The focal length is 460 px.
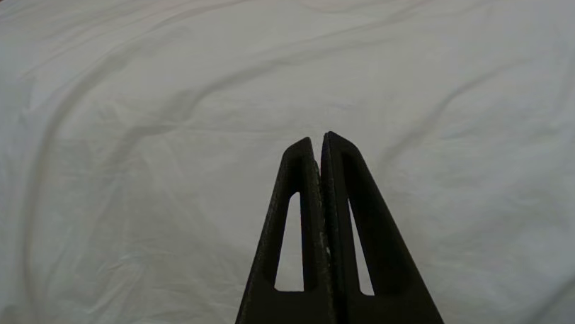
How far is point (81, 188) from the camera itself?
1.556 feet

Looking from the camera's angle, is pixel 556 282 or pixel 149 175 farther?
pixel 149 175

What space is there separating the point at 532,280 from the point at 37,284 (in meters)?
0.502

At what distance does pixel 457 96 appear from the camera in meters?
0.430

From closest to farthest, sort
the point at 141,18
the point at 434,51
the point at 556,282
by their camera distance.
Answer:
the point at 556,282
the point at 434,51
the point at 141,18

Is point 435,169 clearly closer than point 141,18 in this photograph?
Yes

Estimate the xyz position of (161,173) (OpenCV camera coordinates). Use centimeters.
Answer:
(-12.6, 1.1, 45.8)

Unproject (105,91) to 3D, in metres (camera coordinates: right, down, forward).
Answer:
(-0.187, -0.072, 0.470)

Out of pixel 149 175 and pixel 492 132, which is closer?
pixel 492 132

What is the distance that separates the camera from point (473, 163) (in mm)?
418

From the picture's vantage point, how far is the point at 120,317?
1.707 ft

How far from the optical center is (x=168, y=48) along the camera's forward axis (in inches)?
19.23

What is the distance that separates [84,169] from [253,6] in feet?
0.847

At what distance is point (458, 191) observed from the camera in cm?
41.7

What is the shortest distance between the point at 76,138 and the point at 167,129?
9.8cm

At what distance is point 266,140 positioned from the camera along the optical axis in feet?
1.449

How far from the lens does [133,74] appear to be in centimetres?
47.6

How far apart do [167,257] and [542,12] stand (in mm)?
454

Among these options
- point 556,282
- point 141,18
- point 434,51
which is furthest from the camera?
point 141,18

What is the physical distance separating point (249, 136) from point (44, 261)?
0.878 feet

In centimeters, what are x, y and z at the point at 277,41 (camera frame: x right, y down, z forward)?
(-1.0, -12.4, 47.7)

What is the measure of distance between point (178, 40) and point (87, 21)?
6.41 inches

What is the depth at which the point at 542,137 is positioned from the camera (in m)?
0.413
